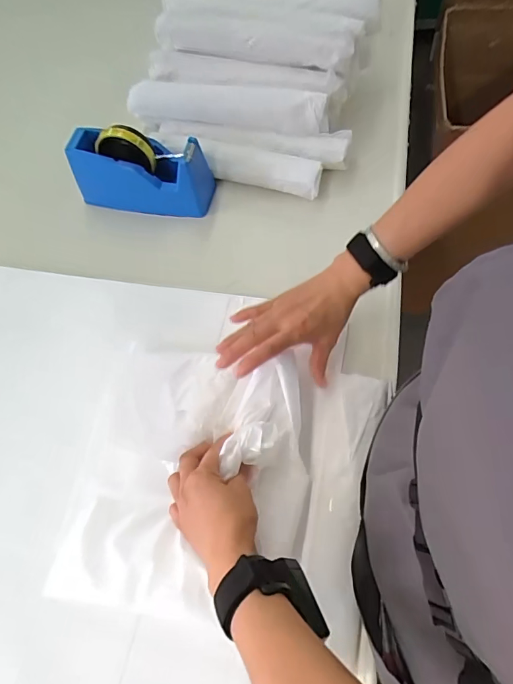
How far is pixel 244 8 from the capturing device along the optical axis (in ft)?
1.950

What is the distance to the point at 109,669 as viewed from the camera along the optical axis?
403 mm

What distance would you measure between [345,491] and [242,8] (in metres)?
0.641

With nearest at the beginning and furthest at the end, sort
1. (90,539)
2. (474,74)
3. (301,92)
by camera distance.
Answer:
(90,539) < (301,92) < (474,74)

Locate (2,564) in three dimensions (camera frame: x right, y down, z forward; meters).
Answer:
(-0.283, 0.248, 0.465)

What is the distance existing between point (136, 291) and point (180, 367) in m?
0.144

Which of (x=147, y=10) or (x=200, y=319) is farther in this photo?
(x=147, y=10)

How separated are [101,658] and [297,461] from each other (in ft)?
0.894

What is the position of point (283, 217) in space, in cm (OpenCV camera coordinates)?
(4.0, -18.7, 64.3)

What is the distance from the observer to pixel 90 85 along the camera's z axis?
1057 millimetres

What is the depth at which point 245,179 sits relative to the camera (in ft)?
2.066

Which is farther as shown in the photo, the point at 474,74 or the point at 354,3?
the point at 474,74

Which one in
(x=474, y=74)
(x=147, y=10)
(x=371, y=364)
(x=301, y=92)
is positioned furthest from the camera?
(x=474, y=74)

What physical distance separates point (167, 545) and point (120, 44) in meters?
1.032

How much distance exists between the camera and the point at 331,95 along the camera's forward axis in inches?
23.39

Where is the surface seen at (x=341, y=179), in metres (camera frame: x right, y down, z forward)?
(0.124, -0.237, 0.627)

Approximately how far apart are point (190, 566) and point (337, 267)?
1.085 ft

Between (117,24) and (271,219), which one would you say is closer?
(271,219)

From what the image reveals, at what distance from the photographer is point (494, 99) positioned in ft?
3.361

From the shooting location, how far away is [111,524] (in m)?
0.440

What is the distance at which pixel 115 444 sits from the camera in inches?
18.65

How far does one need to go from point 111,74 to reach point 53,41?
133 mm

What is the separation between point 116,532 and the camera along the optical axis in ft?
1.427
